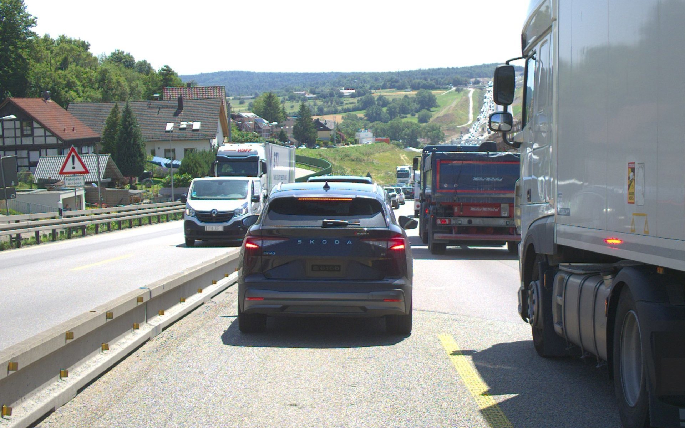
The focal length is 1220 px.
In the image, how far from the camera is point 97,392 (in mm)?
9170

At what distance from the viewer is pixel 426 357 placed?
1129 centimetres

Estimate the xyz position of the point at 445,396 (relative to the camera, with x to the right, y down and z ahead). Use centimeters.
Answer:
(78, 138, 912)

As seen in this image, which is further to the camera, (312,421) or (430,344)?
(430,344)

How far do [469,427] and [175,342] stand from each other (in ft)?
16.1

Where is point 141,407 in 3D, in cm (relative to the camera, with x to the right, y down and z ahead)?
(-139, 137, 851)

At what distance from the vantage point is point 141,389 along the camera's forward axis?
938cm

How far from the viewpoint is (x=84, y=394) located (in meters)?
8.87

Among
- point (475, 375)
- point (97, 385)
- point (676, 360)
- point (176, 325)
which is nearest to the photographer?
point (676, 360)

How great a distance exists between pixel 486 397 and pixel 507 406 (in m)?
0.35

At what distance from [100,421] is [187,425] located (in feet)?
1.98

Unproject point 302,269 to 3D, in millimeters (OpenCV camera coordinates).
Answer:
(-366, 575, 11753)

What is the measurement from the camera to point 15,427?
7.26m

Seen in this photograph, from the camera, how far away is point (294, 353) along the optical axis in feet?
37.4

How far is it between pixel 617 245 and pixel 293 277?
459 cm

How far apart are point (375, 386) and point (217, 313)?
5799 mm

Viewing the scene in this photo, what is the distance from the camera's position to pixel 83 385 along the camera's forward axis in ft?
29.2

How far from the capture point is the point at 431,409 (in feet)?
28.0

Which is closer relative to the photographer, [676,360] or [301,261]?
[676,360]

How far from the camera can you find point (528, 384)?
31.9 ft

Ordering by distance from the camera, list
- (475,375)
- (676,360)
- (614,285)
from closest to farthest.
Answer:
1. (676,360)
2. (614,285)
3. (475,375)

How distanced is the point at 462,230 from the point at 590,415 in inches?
837
